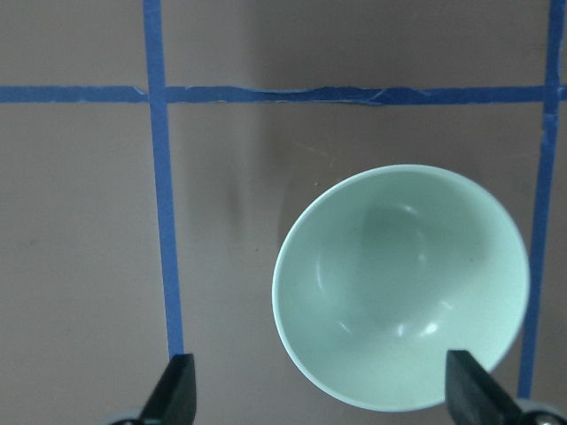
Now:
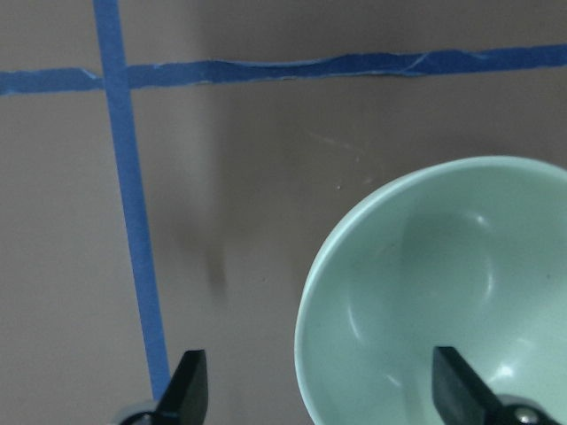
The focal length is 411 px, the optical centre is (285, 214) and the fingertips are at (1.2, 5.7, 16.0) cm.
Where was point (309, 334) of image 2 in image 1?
[285, 291]
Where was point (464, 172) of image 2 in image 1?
[397, 176]
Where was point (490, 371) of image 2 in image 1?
[423, 329]
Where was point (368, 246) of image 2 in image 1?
[333, 228]
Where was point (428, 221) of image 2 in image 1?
[376, 211]
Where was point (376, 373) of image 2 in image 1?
[339, 327]
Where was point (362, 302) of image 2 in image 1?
[330, 271]
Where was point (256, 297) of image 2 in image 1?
[251, 263]
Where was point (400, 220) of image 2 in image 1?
[354, 207]
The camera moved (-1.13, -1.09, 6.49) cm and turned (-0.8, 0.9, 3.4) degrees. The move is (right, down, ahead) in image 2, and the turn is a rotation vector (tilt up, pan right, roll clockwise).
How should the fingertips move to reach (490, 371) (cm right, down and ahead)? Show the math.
Same point in image 1: (423, 329)
Lens distortion: small
With the camera's turn undone = (423, 329) rotated by (0.8, -0.9, -3.4) degrees = (422, 314)
Disparity in x = 422 - 490 = -68 px
Pixels from centre = 422 - 285 = 137 px
Depth = (focal length * move right - pixels from centre * move ahead) / disparity = (411 * (-1.13) - 137 * 6.49) / (-68) = (-464.43 - 889.13) / (-68) = -1353.56 / (-68) = 19.9 cm
Right of the camera = (x - centre x) * depth / focal length = (490 - 285) * 19.9 / 411 = 9.9 cm
Down from the camera = (y - centre y) * depth / focal length = (371 - 214) * 19.9 / 411 = 7.6 cm
Offset = (right, down, depth) - fingertips = (9.9, 7.6, 19.9) - (1.2, 5.7, 16.0) = (8.7, 1.9, 3.9) cm
Between the fingers? no
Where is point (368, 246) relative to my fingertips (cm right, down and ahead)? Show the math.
Same point in image 1: (333, 228)
Lens distortion: small
With the camera's turn undone = (333, 228) rotated by (0.8, -0.9, -3.4) degrees = (327, 220)
Disparity in x = 327 - 368 = -41 px
Pixels from centre = 327 - 285 = 42 px
Depth = (focal length * move right - pixels from centre * move ahead) / disparity = (411 * (-1.13) - 42 * 6.49) / (-41) = (-464.43 - 272.58) / (-41) = -737.01 / (-41) = 18.0 cm
Right of the camera = (x - centre x) * depth / focal length = (368 - 285) * 18.0 / 411 = 3.6 cm
Down from the camera = (y - centre y) * depth / focal length = (246 - 214) * 18.0 / 411 = 1.4 cm
Offset = (right, down, depth) - fingertips = (3.6, 1.4, 18.0) - (1.2, 5.7, 16.0) = (2.4, -4.3, 2.0) cm
Between the fingers? no
